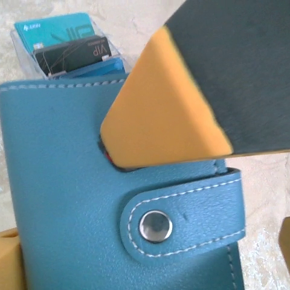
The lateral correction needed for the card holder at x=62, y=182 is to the left.
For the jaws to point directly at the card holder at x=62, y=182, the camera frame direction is up.
